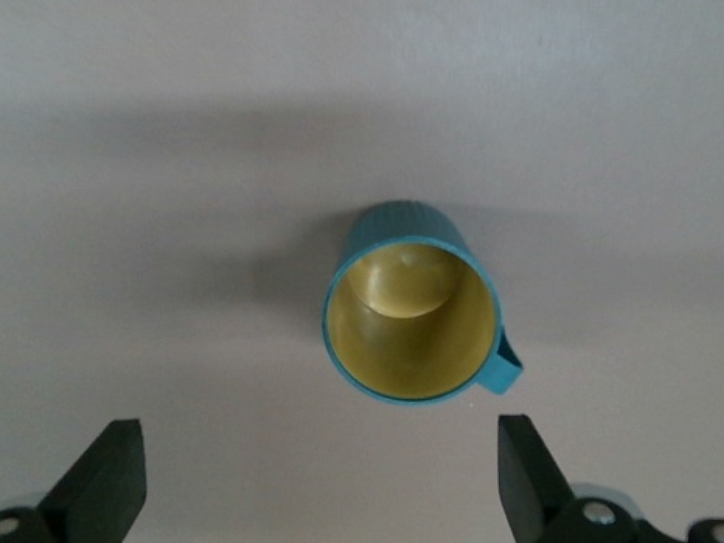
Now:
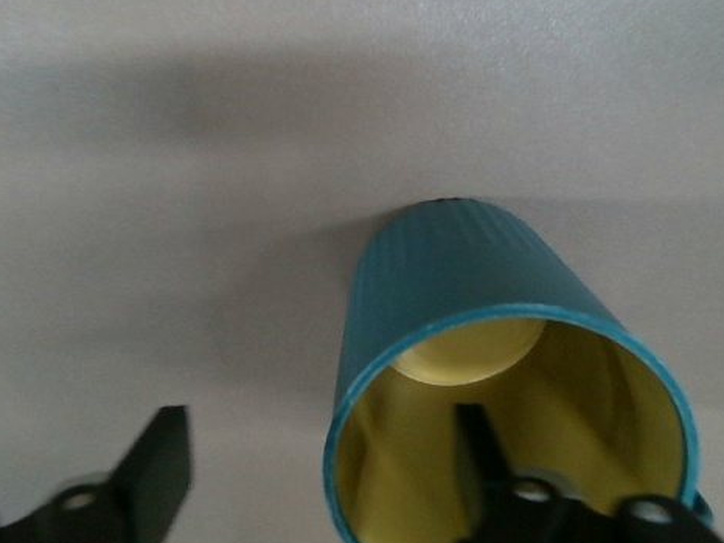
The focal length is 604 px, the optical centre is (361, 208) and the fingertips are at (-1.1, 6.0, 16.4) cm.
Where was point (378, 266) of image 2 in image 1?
[356, 231]
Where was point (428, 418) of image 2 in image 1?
[382, 329]
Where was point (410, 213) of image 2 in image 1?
[380, 206]
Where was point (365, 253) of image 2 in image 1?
[351, 228]
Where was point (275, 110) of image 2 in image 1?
[305, 141]
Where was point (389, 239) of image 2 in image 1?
[365, 219]
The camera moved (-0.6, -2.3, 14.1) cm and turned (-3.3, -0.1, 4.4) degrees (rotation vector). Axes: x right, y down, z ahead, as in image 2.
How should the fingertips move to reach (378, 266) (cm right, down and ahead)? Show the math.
In image 1: (356, 231)
Lens distortion: small
With the camera's turn undone = (356, 231) rotated by (3.3, 0.1, -4.4) degrees = (357, 197)
Shift in y = 197 − 266 = -69 px
Pixels from centre = 197 − 208 = -11 px
Depth = (focal length × move down − pixels from centre × move ahead) / shift = (604 × (-2.3) − (-11) × 14.1) / (-69) = (-1389.2 − (-155.1)) / (-69) = -1234.1 / (-69) = 17.9 cm
Right of the camera = (x − centre x) × depth / focal length = (378 − 361) × 17.9 / 604 = 0.5 cm
Down from the camera = (y − centre y) × depth / focal length = (266 − 208) × 17.9 / 604 = 1.7 cm
From the fingertips = (right, down, depth) − fingertips = (0.5, 1.7, 17.9) − (-1.1, 6.0, 16.4) = (1.6, -4.3, 1.5) cm
Is that point where the fingertips would close? no
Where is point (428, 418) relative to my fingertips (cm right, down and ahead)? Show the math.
In image 1: (382, 329)
Lens distortion: small
With the camera's turn undone = (382, 329) rotated by (3.3, 0.1, -4.4) degrees = (391, 291)
Shift in y = 291 − 418 = -127 px
Pixels from centre = 291 − 208 = 83 px
Depth = (focal length × move down − pixels from centre × move ahead) / shift = (604 × (-2.3) − 83 × 14.1) / (-127) = (-1389.2 − 1170.3) / (-127) = -2559.5 / (-127) = 20.2 cm
Right of the camera = (x − centre x) × depth / focal length = (428 − 361) × 20.2 / 604 = 2.2 cm
Down from the camera = (y − centre y) × depth / focal length = (418 − 208) × 20.2 / 604 = 7.0 cm
From the fingertips = (right, down, depth) − fingertips = (2.2, 7.0, 20.2) − (-1.1, 6.0, 16.4) = (3.3, 1.0, 3.8) cm
Is that point where the fingertips would close? no
